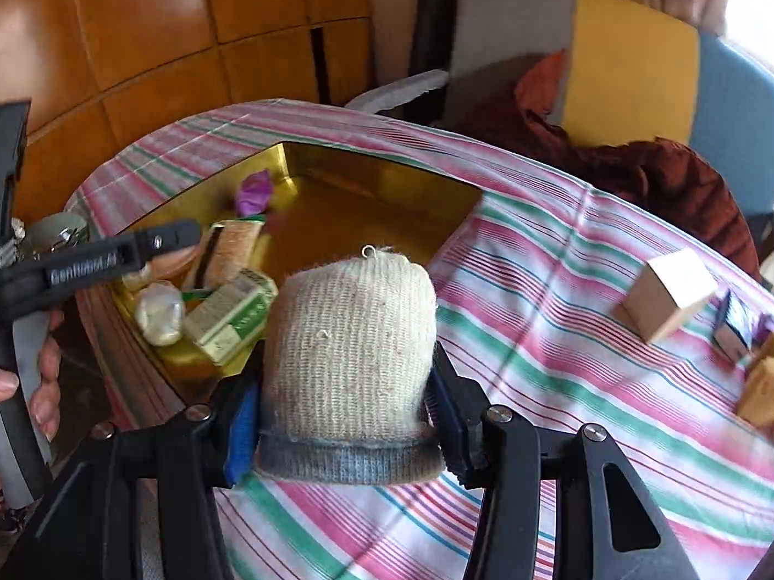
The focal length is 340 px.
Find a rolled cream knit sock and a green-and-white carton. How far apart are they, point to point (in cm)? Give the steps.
Rolled cream knit sock: at (349, 357), depth ≈ 8.7 cm
Green-and-white carton: at (232, 311), depth ≈ 21.9 cm
Gap in the image plane ≈ 8.0 cm
Depth gap = 21.9 − 8.7 = 13.2 cm
Distance = √(gap in the image plane² + depth gap²) = √(8.0² + 13.2²) = 15.4 cm
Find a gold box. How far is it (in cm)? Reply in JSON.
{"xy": [382, 173], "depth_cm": 34.4}
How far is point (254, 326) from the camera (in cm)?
23.4
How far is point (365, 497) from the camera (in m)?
0.151
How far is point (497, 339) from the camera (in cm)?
22.1
